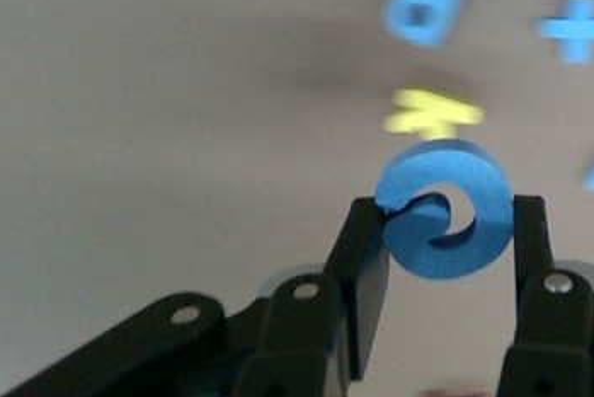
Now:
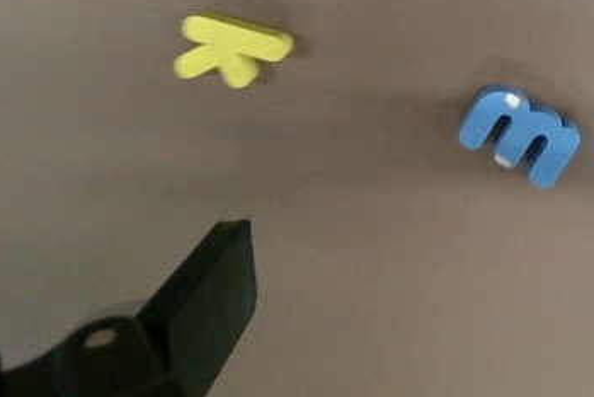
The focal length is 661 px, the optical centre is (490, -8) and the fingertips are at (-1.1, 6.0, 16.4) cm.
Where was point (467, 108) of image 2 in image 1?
out of view
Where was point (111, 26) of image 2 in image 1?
[345, 92]
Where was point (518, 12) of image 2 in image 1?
out of view
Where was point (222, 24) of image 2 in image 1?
[432, 97]
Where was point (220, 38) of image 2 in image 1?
[430, 106]
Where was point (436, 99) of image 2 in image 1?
[577, 155]
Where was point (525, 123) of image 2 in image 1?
out of view
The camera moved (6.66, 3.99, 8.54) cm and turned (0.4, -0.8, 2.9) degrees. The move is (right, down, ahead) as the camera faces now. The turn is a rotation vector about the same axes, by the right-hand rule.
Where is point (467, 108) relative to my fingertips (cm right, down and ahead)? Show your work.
Match in image 1: out of view, so can't triangulate
Depth ≈ 22.3 cm
Right of the camera = (x - centre x) * depth / focal length = (467 - 490) * 22.3 / 661 = -0.8 cm
Down from the camera = (y - centre y) * depth / focal length = (108 - (-8)) * 22.3 / 661 = 3.9 cm
Offset = (right, down, depth) - fingertips = (-0.8, 3.9, 22.3) - (-1.1, 6.0, 16.4) = (0.3, -2.1, 5.9) cm
Would closing now pinch that exact spot? no
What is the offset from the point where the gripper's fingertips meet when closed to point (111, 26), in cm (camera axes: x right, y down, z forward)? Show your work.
Match in image 1: (345, 92)
Lens distortion: small
Corrected for the turn = (345, 92) rotated by (-0.4, 0.8, -2.9) degrees = (360, 103)
Disparity in x = 360 - 111 = 249 px
Pixels from centre = 360 - 490 = -130 px
Depth = (focal length * move right - pixels from centre * move ahead) / disparity = (661 * 6.66 - (-130) * 8.54) / 249 = (4402.26 - (-1110.2)) / 249 = 5512.46 / 249 = 22.1 cm
Right of the camera = (x - centre x) * depth / focal length = (111 - 490) * 22.1 / 661 = -12.7 cm
Down from the camera = (y - centre y) * depth / focal length = (26 - (-8)) * 22.1 / 661 = 1.1 cm
Offset = (right, down, depth) - fingertips = (-12.7, 1.1, 22.1) - (-1.1, 6.0, 16.4) = (-11.6, -4.9, 5.7) cm
Would closing now pinch that exact spot? no
